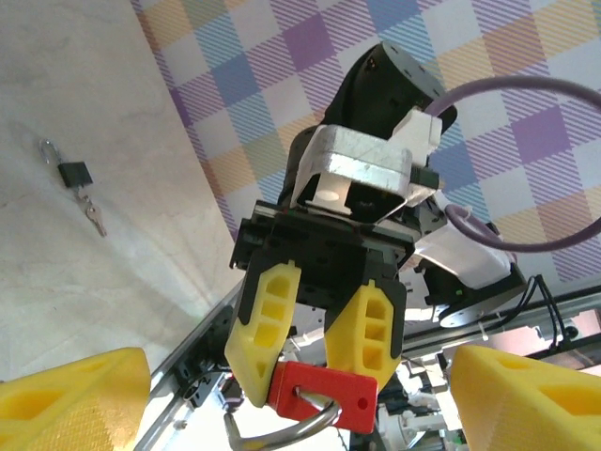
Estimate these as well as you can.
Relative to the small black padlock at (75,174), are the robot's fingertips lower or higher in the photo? lower
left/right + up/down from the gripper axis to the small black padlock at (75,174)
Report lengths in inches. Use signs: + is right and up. (-10.2, -2.4)
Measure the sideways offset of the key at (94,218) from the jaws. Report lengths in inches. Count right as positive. -9.7
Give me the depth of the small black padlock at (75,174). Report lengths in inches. 17.0
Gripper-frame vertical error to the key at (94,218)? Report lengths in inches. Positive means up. -4.5
